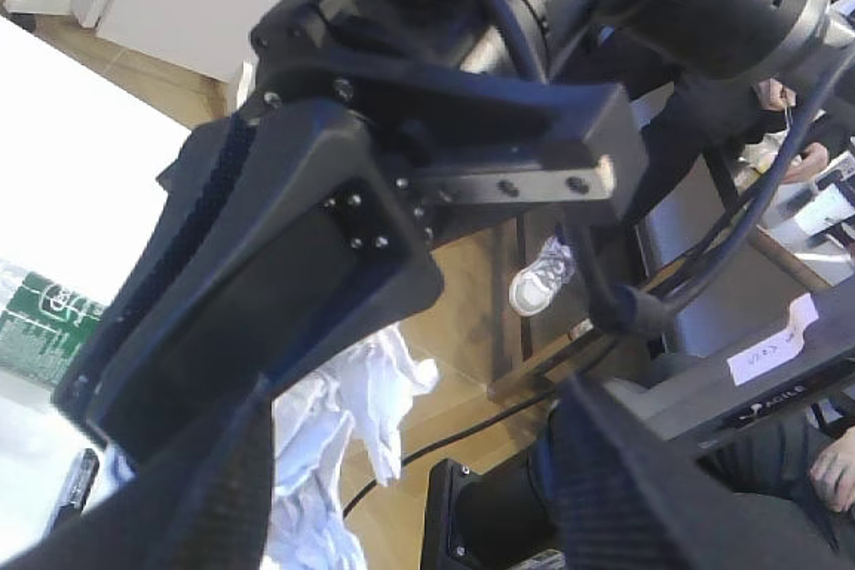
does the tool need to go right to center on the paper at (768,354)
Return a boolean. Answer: true
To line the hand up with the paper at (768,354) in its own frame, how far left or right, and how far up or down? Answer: right by 20.8 centimetres, then down by 14.4 centimetres
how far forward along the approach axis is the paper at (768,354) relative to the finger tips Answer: approx. 27.5 centimetres
